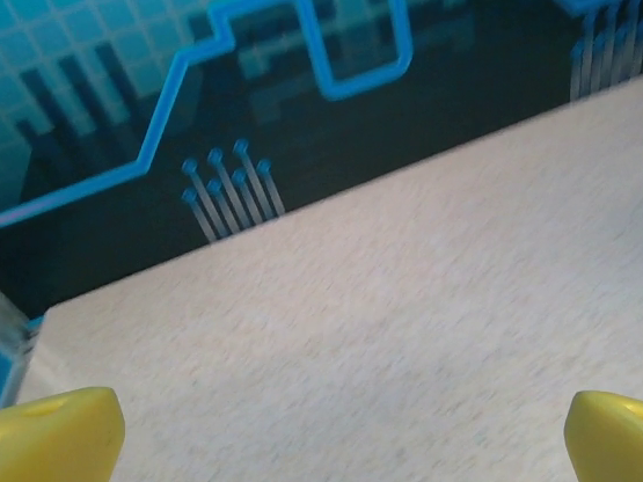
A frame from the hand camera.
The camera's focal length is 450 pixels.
**Compare the depth of pixel (168, 460) and pixel (234, 13). Which is farther?
A) pixel (168, 460) B) pixel (234, 13)**
B

**Estimate the camera's range to pixel (583, 11).
A) 1264 millimetres B) 895 millimetres C) 634 millimetres D) 449 millimetres**
C

**camera to pixel (235, 447) distance pls
A) 278 millimetres B) 412 millimetres**
B

